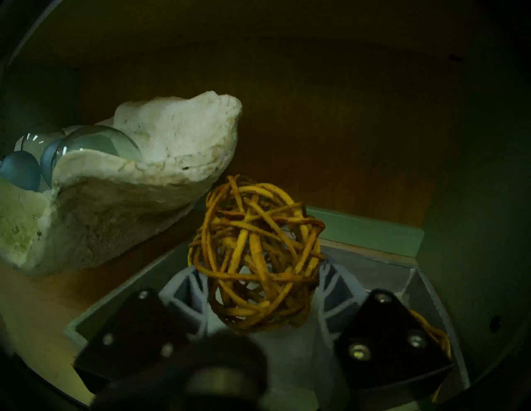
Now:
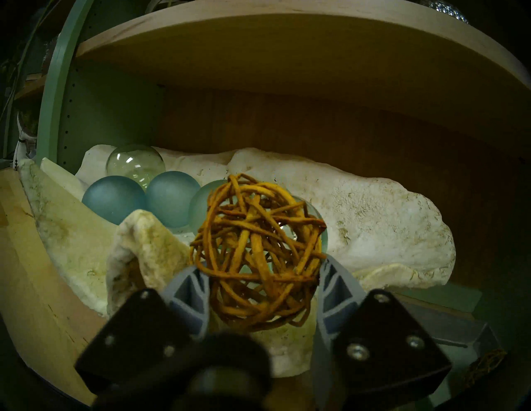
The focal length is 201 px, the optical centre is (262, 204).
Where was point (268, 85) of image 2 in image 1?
[146, 40]
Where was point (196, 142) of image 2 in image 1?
[108, 112]
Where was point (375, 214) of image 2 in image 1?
[187, 128]
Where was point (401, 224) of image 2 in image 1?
[202, 131]
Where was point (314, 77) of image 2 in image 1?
[162, 17]
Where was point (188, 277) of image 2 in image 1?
on the gripper
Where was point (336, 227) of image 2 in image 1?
[167, 154]
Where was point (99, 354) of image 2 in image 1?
on the gripper
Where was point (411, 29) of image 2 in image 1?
out of view
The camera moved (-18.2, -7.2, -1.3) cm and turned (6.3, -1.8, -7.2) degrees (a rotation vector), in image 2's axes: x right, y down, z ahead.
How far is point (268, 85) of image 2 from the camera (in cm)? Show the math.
Match in image 1: (146, 40)
Lens distortion: too large to triangulate
Depth by eye: about 37.0 cm
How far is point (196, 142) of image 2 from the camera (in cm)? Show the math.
Match in image 1: (108, 112)
Lens distortion: too large to triangulate
Depth by eye: about 51.1 cm
